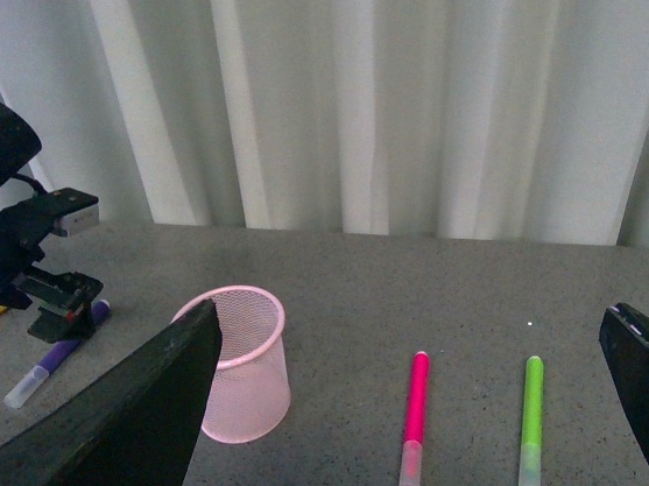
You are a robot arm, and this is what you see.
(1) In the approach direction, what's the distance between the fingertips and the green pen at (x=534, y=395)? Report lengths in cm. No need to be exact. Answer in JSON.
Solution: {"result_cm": 19}
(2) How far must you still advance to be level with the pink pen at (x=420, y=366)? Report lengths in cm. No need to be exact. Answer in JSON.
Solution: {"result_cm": 23}
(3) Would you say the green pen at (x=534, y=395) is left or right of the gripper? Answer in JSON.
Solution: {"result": "right"}
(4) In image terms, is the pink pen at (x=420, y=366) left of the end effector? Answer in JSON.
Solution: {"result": false}
